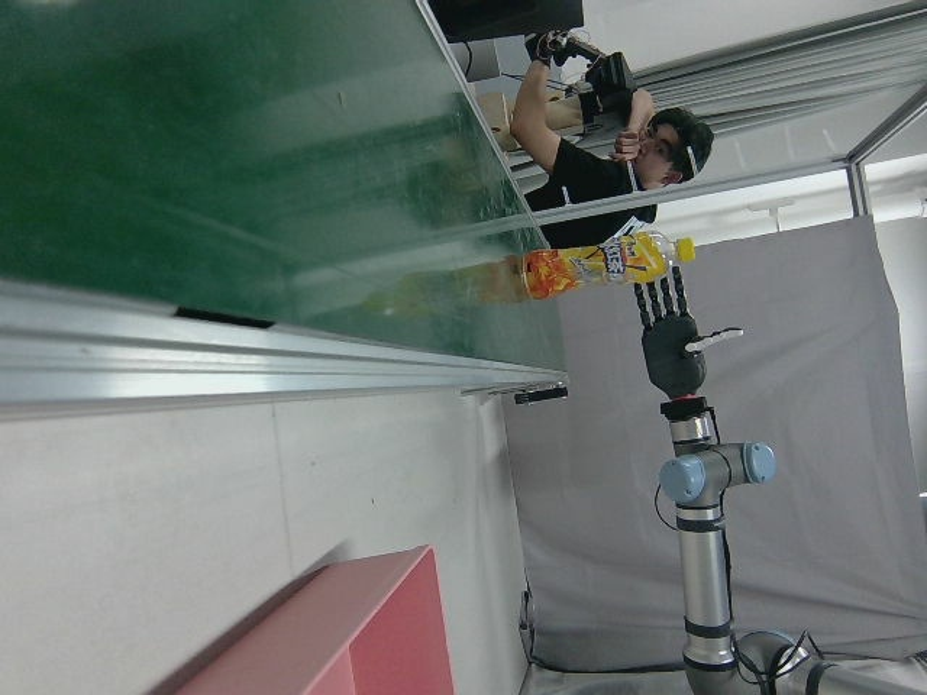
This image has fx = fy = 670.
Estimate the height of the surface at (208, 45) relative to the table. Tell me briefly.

It's 0 mm up.

